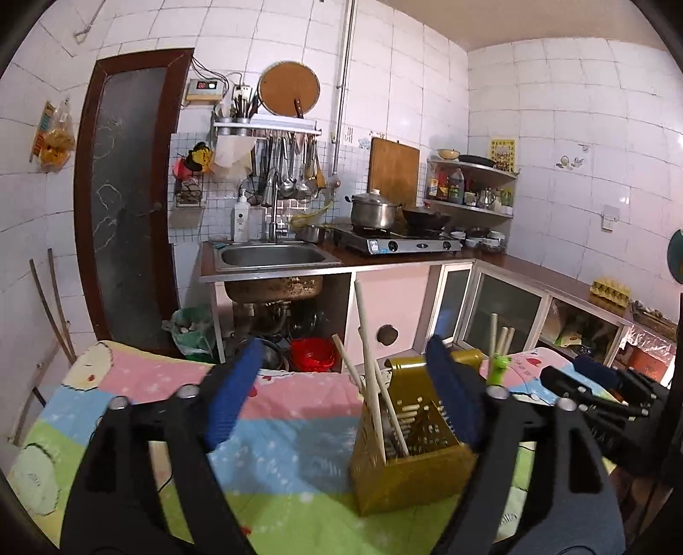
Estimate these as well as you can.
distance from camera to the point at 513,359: 0.464 metres.
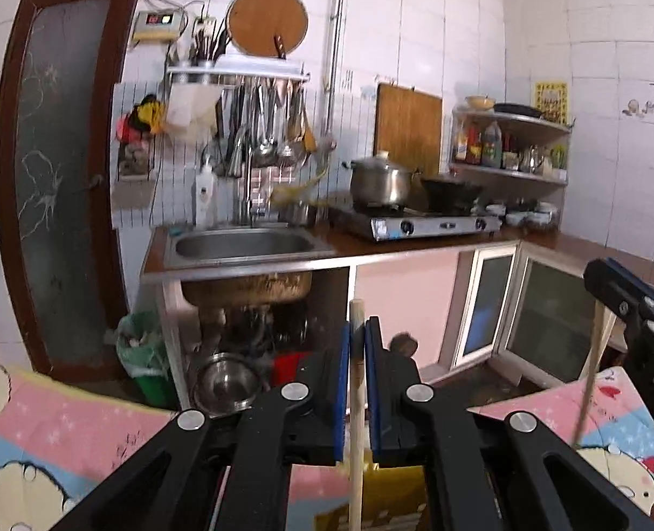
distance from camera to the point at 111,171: 1.102 metres.
